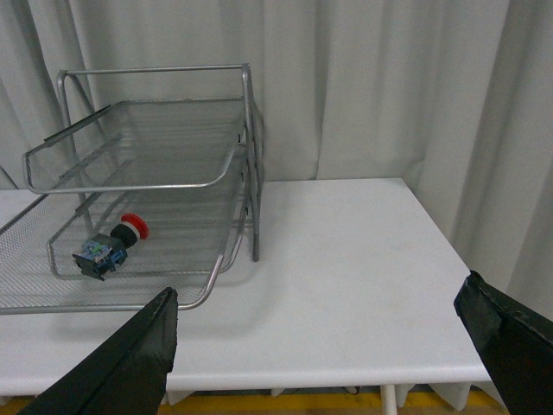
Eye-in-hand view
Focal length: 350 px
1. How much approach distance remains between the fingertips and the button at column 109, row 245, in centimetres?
approximately 22.5 cm
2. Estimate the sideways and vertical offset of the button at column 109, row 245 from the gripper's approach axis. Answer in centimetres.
left by 19.0 cm / down by 14.8 cm
